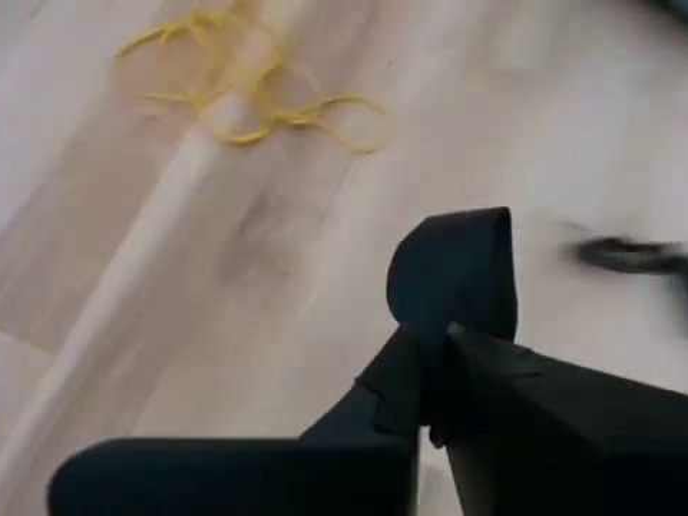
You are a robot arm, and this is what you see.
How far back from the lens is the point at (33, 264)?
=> Roughly 21.7 centimeters
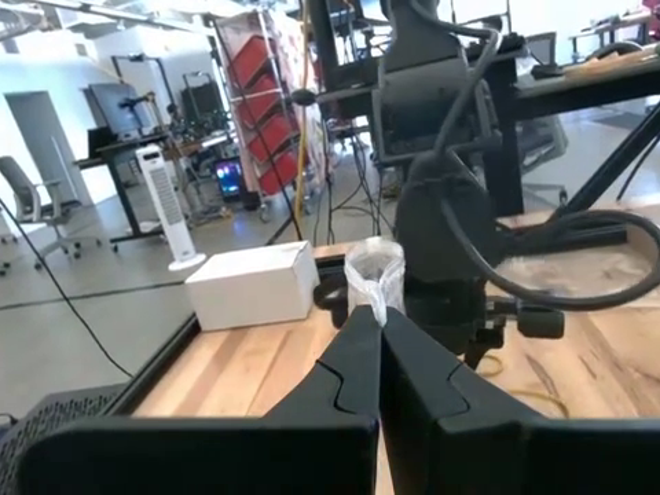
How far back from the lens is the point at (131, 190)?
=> Roughly 417.8 centimeters
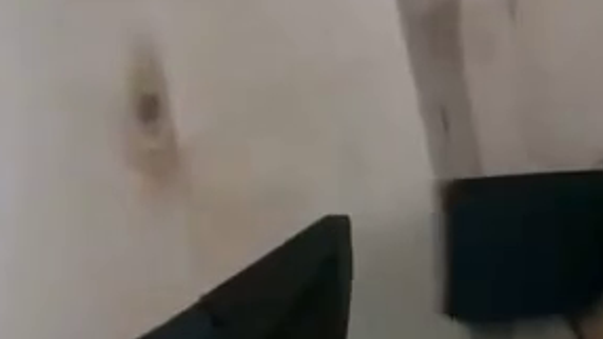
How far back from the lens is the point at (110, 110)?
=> Roughly 13.8 centimeters
